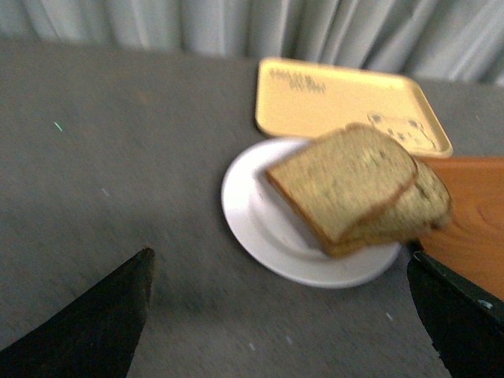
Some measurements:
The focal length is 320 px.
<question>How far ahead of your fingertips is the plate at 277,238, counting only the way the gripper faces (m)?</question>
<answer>0.192 metres</answer>
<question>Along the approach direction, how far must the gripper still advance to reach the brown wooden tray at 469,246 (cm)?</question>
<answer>20.2 centimetres</answer>
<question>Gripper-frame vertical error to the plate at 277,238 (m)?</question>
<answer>0.142 metres down</answer>
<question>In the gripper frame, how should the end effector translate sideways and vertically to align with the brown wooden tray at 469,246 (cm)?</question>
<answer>24.2 centimetres to the right / 16.2 centimetres down</answer>
